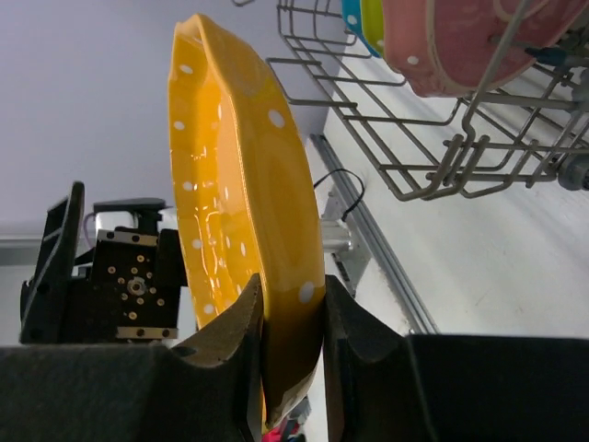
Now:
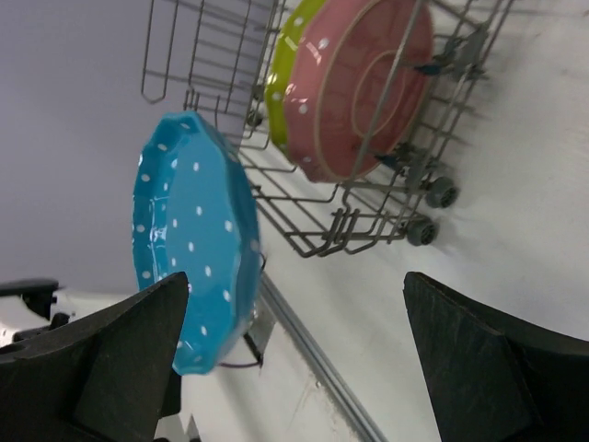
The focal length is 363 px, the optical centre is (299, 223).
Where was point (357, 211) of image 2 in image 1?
[485, 139]
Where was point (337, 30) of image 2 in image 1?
out of view
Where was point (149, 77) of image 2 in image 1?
out of view
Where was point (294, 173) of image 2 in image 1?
[404, 87]
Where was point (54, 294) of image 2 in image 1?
[160, 212]
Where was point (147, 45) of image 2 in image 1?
out of view
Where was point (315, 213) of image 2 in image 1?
[426, 139]
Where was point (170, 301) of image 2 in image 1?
on the gripper
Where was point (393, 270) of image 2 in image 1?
[527, 218]
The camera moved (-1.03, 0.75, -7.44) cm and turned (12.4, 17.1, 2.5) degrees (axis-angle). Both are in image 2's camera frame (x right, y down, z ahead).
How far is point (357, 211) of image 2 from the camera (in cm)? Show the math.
Same point in image 1: (485, 139)
Lens distortion: small
Without the rotation = (485, 139) rotated by (-12.4, -17.1, -2.5) degrees = (358, 219)
Parallax in y = 219 - 211 = 8 px, too small to triangulate
Depth ~ 31.8 cm
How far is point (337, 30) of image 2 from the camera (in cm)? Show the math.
Same point in image 1: out of view, so can't triangulate
Depth ~ 25.8 cm
